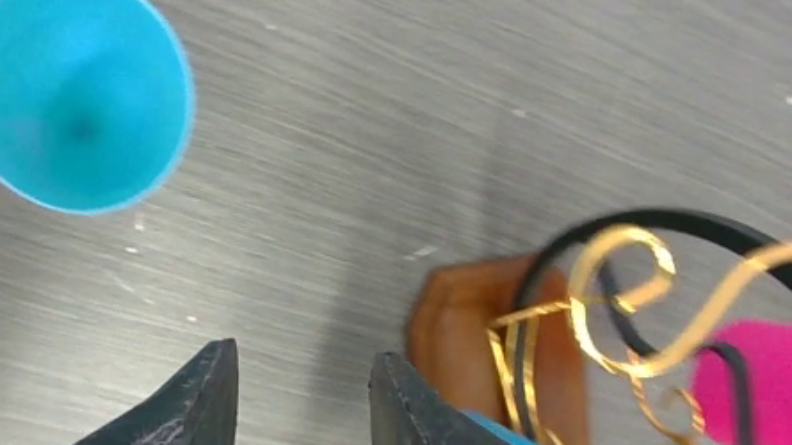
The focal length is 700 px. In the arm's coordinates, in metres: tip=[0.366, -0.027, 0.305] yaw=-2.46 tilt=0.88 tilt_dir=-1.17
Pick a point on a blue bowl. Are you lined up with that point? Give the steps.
Blue bowl: at (72, 79)
Going straight down, the gripper lands at: (157, 283)
Offset right in the image ≈ -0.048 m
Offset up in the image ≈ 0.102 m
Image right, in the arm's axes = (cos(yaw), sin(yaw)) = (cos(-2.46), sin(-2.46)) = (-0.777, -0.630)
Image up, in the arm's axes = (-sin(yaw), cos(yaw)) = (0.630, -0.777)
Move = offset right × image right + offset up × image up = -0.048 × (-0.777, -0.630) + 0.102 × (0.630, -0.777) = (0.102, -0.049) m
Target = tip + move = (0.366, -0.027) + (0.102, -0.049) = (0.468, -0.076) m
Distance to move = √(0.102² + (-0.049)²) = 0.113 m
Lined up (within 0.02 m)? 0.113 ≥ 0.02, so no
